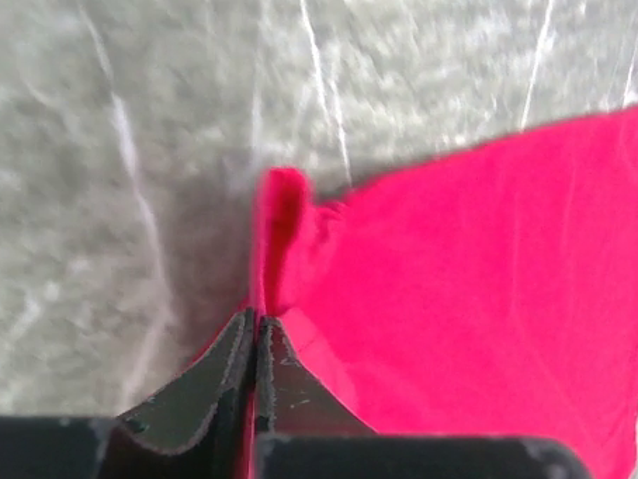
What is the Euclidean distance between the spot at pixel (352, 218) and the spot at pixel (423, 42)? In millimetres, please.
approx. 102 mm

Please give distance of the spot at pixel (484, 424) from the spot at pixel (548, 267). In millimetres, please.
approx. 125 mm

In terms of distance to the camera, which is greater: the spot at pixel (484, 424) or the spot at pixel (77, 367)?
the spot at pixel (484, 424)

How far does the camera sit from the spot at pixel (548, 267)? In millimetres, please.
approx. 416 mm

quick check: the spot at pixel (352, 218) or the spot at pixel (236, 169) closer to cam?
the spot at pixel (236, 169)

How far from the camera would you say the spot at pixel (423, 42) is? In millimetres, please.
approx. 302 mm

